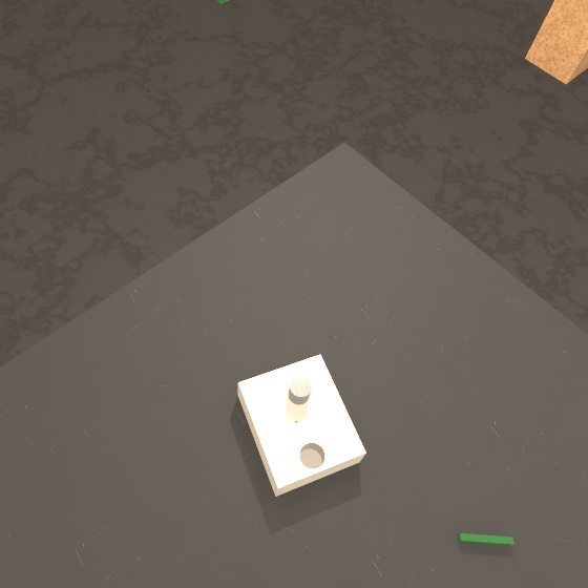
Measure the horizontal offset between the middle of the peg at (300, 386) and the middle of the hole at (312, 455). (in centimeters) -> 10 cm
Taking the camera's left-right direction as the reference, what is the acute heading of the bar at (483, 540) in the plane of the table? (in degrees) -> 3 degrees
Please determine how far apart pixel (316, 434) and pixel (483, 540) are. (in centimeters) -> 30 cm
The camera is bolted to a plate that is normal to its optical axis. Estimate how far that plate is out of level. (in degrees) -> 31 degrees
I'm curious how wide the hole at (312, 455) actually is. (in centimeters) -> 4 cm
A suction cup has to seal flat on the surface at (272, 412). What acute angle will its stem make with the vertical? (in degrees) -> 0 degrees
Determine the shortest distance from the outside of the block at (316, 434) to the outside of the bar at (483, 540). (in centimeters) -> 18 cm
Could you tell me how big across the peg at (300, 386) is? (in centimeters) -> 4 cm
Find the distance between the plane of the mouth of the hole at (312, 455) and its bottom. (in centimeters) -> 3 cm
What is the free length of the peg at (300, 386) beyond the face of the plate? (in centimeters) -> 4 cm
